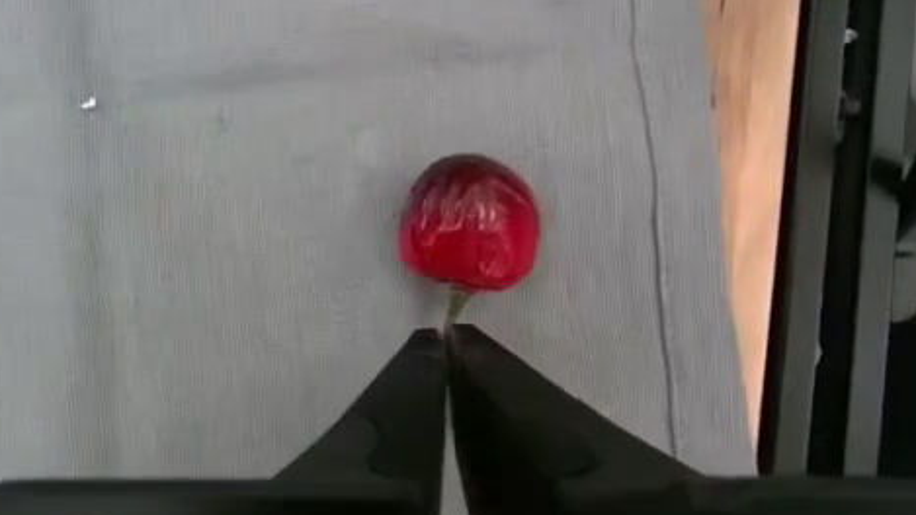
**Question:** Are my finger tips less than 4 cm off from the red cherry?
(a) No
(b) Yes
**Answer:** (b) Yes

